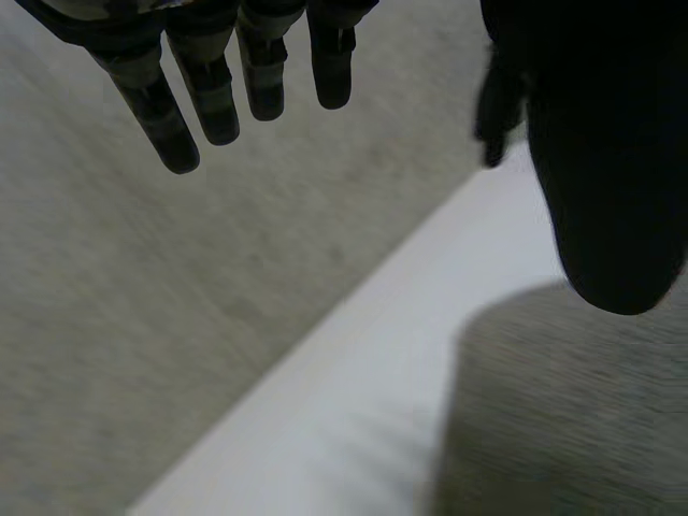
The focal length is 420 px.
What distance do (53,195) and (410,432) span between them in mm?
537

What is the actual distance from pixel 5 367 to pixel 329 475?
0.44 metres

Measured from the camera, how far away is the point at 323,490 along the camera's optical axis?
32.6 centimetres

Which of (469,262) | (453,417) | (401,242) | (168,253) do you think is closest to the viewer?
(453,417)

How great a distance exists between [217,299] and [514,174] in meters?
0.51

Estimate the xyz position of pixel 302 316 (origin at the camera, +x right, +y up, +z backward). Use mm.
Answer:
(-69, -90, -688)

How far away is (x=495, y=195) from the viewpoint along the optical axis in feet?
2.18

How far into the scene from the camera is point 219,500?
41.5 centimetres

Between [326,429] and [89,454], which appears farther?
[89,454]

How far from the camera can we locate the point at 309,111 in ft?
2.38

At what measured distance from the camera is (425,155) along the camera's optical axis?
0.83 metres

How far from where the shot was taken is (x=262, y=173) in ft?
2.23

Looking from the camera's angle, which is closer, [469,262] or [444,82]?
[469,262]

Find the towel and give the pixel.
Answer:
[559, 420]

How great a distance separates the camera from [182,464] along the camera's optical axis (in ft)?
1.87

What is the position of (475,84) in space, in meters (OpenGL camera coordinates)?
(0.282, 0.384, -0.908)

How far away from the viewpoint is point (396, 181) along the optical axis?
31.27 inches

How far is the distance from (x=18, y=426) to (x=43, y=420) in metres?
0.03
